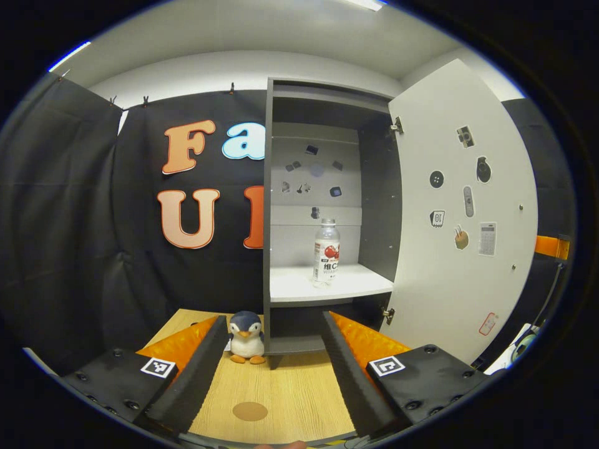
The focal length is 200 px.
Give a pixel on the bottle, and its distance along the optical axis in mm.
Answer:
(326,252), 504 mm

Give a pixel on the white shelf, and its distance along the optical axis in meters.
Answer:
(355, 288), 0.475 meters

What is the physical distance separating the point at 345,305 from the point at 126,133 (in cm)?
152.3

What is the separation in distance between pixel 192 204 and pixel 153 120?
2.229ft

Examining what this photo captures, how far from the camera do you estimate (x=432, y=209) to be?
1.219ft

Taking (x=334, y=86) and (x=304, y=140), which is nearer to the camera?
(x=334, y=86)

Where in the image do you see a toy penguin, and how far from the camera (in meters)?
(246, 337), 0.493 meters

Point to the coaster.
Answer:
(249, 411)

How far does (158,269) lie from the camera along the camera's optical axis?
0.820 meters

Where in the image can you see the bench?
(274, 393)

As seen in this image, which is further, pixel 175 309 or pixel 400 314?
pixel 175 309

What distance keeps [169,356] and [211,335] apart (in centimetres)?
3.8

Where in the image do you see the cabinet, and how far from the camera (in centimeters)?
[311,188], 73.8 centimeters

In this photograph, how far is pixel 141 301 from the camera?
757 mm

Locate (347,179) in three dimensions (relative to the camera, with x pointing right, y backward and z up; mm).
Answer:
(195, -760, 202)

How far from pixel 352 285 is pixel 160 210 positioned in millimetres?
923

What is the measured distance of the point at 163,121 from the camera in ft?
2.583

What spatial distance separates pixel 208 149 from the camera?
84.8 centimetres

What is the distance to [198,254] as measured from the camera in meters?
0.844

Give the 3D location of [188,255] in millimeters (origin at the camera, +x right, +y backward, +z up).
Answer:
(-527, -833, -172)

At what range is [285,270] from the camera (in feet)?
2.119

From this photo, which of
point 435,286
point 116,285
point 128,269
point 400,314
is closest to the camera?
point 435,286

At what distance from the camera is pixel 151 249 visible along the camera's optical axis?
0.812 m
